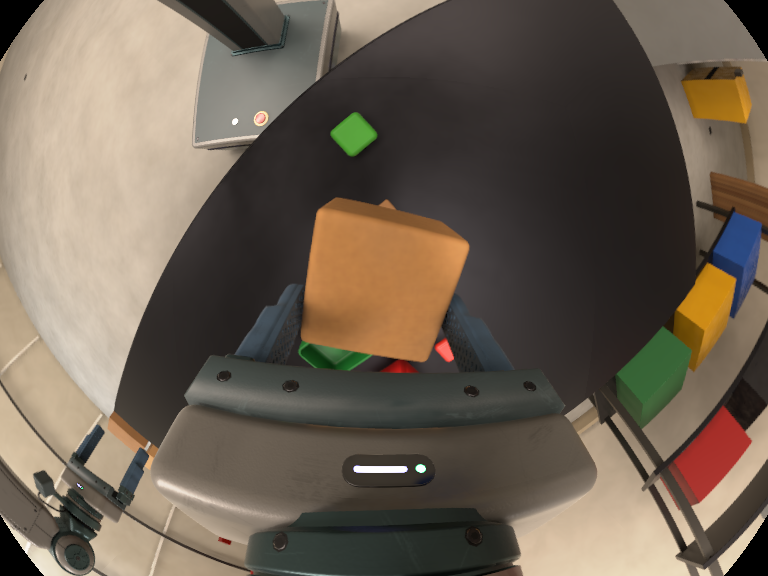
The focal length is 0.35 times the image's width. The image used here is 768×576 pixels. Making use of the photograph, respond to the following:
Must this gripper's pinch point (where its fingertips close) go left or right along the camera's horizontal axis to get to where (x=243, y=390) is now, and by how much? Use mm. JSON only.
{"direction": "left", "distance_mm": 31}

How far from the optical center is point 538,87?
234mm

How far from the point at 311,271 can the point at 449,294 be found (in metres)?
0.074

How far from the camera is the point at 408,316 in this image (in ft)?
0.481

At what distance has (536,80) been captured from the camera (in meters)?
0.230

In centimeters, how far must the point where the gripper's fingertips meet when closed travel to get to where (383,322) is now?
2.0

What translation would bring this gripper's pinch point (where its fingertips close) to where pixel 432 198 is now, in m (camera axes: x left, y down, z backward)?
(-0.063, -0.113, -0.133)

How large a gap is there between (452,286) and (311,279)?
7.4cm

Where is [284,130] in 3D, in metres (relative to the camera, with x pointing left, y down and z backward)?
(0.113, -0.179, -0.255)

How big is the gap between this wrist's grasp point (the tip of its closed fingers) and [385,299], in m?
0.023

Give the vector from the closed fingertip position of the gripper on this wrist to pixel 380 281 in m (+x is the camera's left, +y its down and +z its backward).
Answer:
(-0.004, -0.013, 0.026)

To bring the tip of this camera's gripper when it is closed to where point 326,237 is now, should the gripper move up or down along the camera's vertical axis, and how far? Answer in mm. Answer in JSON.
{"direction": "up", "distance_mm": 34}

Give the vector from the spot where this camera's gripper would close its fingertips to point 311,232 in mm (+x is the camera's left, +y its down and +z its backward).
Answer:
(80, -75, -144)

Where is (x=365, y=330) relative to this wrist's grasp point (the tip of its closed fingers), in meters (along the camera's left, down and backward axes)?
(0.004, 0.015, 0.014)

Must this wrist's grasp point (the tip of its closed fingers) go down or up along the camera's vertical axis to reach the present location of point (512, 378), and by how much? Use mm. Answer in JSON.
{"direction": "down", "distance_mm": 19}

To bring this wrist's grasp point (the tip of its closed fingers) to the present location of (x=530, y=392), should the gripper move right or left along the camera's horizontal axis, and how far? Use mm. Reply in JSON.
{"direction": "right", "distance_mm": 51}

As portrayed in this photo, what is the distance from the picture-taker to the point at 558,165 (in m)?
0.278

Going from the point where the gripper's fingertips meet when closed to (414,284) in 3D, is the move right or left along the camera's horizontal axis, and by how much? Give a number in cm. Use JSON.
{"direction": "right", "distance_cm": 2.2}

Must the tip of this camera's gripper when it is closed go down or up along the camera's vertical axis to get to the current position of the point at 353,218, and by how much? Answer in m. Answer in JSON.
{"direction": "up", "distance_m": 0.042}

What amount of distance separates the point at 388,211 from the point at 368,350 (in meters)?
0.085
